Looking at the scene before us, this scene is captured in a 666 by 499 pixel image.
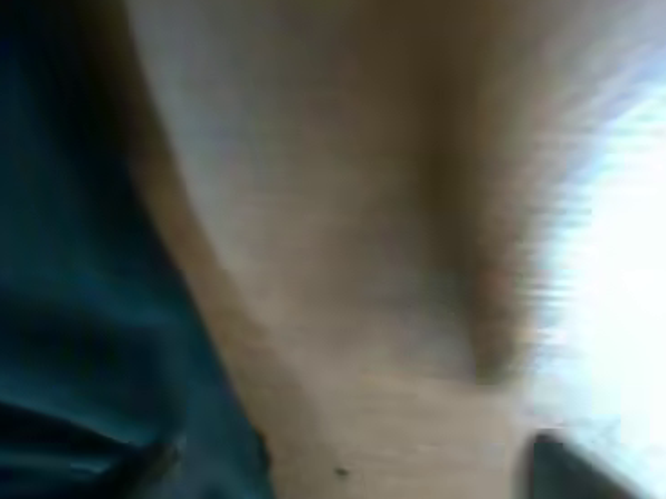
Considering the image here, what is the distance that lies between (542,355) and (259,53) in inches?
2.59

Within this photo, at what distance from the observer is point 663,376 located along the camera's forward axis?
0.314 feet

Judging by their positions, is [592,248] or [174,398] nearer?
[592,248]

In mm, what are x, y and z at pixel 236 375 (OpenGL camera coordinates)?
(-18, -24, -114)

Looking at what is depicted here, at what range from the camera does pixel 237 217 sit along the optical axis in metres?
0.093

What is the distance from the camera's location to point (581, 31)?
0.068m

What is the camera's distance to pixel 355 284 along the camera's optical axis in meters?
0.096

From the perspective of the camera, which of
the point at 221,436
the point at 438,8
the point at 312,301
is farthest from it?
the point at 221,436

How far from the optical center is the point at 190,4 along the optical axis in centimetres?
7.5

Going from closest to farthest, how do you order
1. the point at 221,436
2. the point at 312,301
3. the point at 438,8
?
the point at 438,8, the point at 312,301, the point at 221,436

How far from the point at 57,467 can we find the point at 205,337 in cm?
5.7

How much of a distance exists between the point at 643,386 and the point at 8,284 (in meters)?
0.112

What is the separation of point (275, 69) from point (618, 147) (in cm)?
4.6

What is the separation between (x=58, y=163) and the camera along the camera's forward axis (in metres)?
0.091

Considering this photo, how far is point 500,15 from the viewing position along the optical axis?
0.225ft

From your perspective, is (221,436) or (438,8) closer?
(438,8)

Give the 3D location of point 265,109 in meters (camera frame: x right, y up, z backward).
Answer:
(-0.009, 0.019, -0.081)

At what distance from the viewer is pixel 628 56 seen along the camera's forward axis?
69 millimetres

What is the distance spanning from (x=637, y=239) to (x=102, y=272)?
3.36 inches

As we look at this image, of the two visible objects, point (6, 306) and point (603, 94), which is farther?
point (6, 306)

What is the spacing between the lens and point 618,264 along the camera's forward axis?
0.085 meters

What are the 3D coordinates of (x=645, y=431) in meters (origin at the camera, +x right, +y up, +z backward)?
(0.056, -0.033, -0.103)

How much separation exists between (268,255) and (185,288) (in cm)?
1.8
